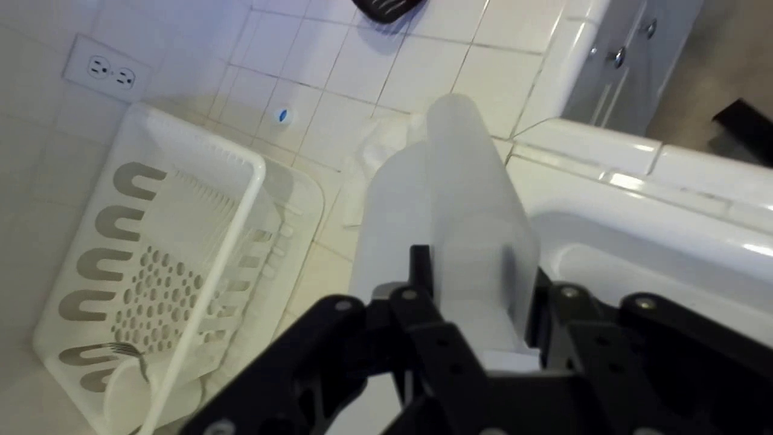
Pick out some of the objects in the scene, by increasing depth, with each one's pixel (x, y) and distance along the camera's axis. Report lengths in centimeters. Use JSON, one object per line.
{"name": "white sink", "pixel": [615, 243], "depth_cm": 58.5}
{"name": "white paper towel", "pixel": [382, 137], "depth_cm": 62.6}
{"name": "white power outlet", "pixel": [97, 66], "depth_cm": 71.3}
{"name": "gray cabinet", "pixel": [638, 45], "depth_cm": 72.7}
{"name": "white bottle cap", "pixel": [285, 115], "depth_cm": 75.1}
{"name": "white dish rack", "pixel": [183, 261], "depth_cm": 76.4}
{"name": "metal fork", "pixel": [119, 348], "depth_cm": 80.9}

